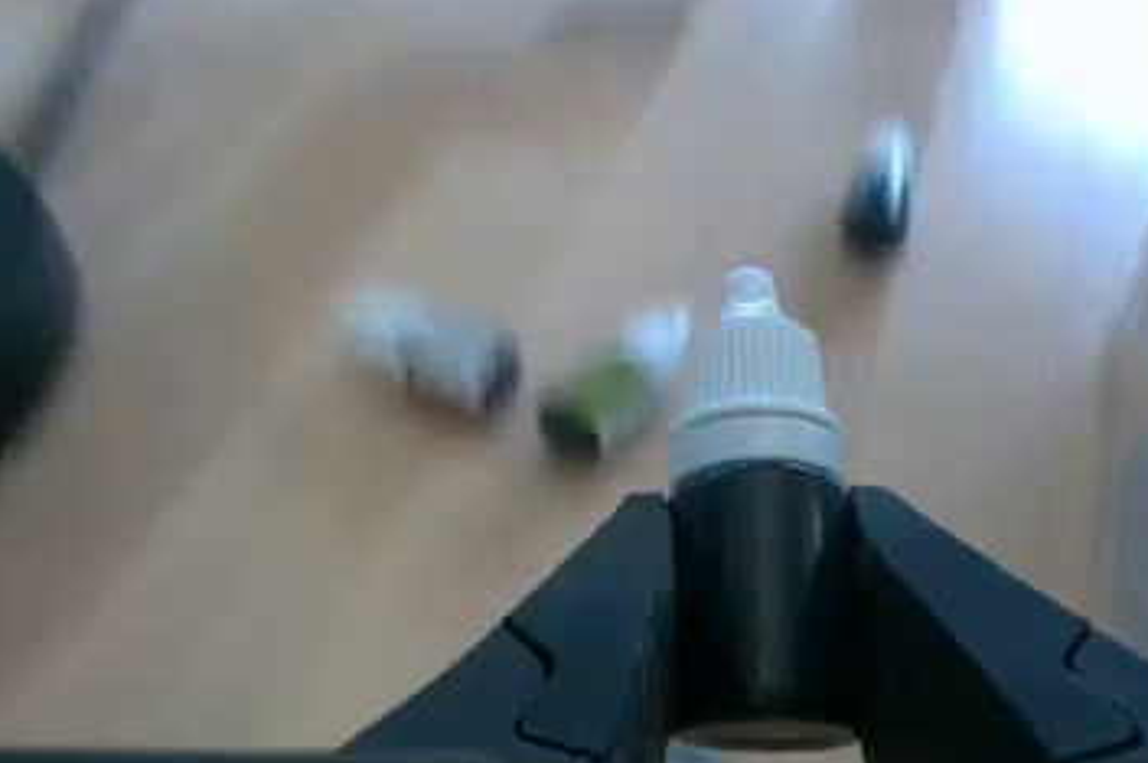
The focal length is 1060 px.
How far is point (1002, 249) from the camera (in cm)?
31.0
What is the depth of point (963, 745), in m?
0.07
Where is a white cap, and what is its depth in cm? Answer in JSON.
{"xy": [758, 418], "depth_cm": 10.2}
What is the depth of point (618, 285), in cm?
28.9
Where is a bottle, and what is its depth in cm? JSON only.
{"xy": [445, 353], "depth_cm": 24.7}
